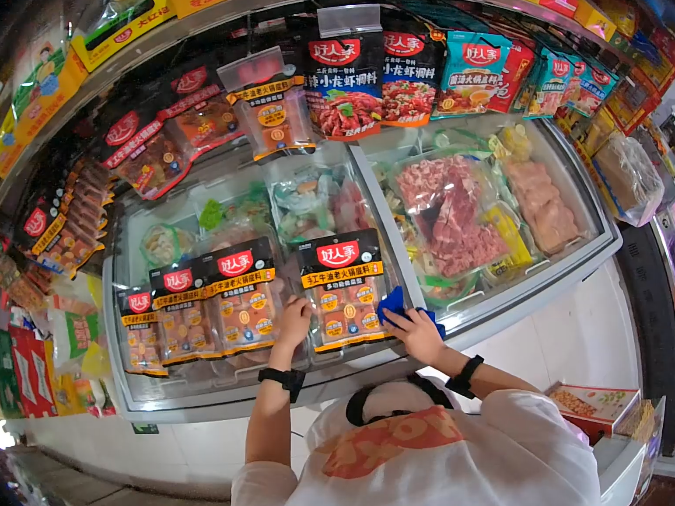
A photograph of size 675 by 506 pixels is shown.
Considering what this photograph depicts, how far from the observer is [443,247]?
765mm

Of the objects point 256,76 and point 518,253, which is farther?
point 518,253

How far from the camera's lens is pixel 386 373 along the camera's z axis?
0.576 m

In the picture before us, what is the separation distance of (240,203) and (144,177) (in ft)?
1.704

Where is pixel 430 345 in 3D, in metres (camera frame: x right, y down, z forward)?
(0.178, 0.179, 0.473)

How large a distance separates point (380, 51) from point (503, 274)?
0.763 metres

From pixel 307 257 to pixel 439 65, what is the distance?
1.777 feet

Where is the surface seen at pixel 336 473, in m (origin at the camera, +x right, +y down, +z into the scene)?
(-0.004, 0.241, 0.222)

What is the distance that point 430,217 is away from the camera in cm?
81.2

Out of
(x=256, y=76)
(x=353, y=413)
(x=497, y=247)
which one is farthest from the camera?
(x=497, y=247)

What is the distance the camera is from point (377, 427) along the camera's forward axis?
309 millimetres

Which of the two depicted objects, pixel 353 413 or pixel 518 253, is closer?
pixel 353 413

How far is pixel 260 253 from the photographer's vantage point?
0.615 meters

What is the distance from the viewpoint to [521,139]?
2.924 ft

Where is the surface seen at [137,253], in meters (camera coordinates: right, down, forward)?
(-0.731, 0.001, 0.784)

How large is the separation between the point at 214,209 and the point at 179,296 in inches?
18.52

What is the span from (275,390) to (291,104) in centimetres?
50.5

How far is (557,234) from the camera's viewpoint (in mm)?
779

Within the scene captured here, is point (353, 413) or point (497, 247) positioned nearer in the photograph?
point (353, 413)

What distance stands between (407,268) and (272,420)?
437 millimetres

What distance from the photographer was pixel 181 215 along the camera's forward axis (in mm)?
849

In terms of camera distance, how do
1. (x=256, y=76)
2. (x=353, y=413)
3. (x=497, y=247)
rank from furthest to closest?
(x=497, y=247) → (x=353, y=413) → (x=256, y=76)

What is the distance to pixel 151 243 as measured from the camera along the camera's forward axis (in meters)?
0.836
